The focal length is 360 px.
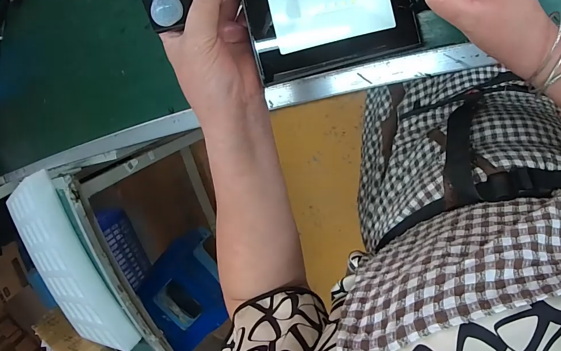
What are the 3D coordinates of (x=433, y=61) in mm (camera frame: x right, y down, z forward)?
(124, -94, 262)

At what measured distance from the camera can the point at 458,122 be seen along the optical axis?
302mm

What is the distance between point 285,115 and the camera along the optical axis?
1.22 m

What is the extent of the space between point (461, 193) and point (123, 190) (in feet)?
6.82

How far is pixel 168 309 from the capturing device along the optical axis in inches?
51.78

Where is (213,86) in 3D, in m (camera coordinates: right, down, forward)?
(-0.047, -0.057, 0.231)

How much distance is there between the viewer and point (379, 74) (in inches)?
11.21

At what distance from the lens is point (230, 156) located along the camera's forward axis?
0.26 metres

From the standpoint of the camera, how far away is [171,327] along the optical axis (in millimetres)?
1306

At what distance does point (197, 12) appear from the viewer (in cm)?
21.1

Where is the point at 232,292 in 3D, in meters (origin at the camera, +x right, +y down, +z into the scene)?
(-0.051, 0.110, 0.327)

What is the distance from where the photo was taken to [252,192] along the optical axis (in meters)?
0.28

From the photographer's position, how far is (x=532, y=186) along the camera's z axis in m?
0.22
